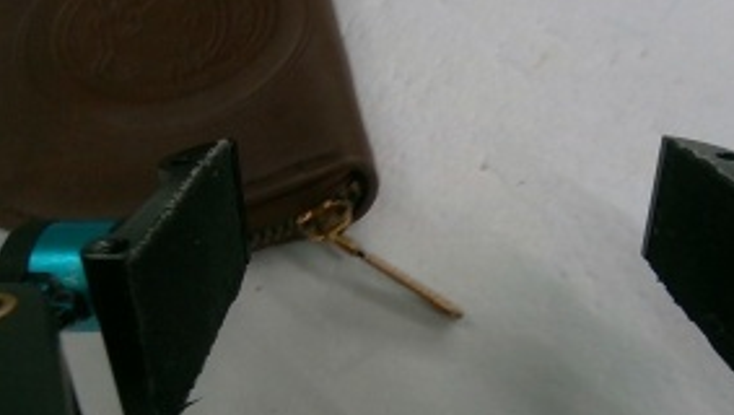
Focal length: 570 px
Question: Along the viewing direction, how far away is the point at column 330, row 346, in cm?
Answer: 11.5 centimeters

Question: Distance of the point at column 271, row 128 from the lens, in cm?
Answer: 11.1 centimeters

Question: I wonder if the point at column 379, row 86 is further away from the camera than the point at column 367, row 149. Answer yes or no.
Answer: Yes

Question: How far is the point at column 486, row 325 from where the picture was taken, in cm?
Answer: 11.6 centimeters

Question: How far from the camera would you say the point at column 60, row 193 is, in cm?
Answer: 10.6 centimeters

